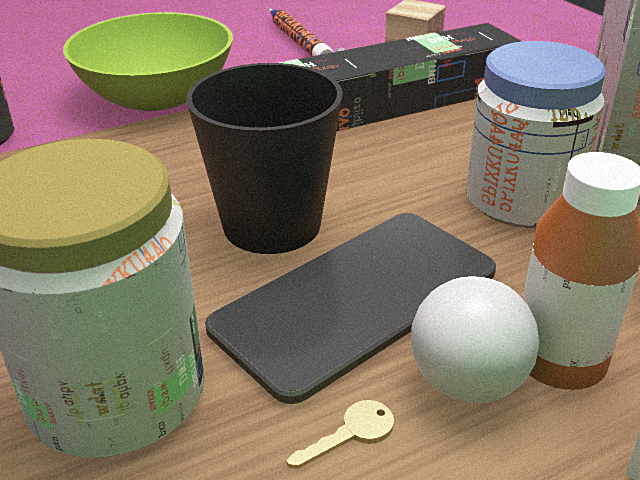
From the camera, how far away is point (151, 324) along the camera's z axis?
29.4 cm

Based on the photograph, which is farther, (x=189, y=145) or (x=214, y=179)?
(x=189, y=145)

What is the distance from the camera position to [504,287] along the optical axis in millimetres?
334

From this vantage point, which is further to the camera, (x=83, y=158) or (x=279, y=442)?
(x=279, y=442)

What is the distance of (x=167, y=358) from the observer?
1.015ft

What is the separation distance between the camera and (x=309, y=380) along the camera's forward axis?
0.351 meters

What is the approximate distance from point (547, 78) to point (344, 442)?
0.738 feet

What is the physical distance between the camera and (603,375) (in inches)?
14.16

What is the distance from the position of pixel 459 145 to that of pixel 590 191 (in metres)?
0.248

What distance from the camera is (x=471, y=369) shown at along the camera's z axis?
31.7 cm

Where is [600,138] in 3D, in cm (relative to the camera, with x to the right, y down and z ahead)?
(18.1, -6.5, 48.8)

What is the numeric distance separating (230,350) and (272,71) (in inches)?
6.87

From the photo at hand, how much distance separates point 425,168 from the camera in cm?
52.2

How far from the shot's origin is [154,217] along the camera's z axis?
28.0 cm

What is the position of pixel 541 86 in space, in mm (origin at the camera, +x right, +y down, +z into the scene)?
(119, -82, 407)

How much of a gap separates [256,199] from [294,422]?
0.425 feet

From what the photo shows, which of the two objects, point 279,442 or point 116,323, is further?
point 279,442
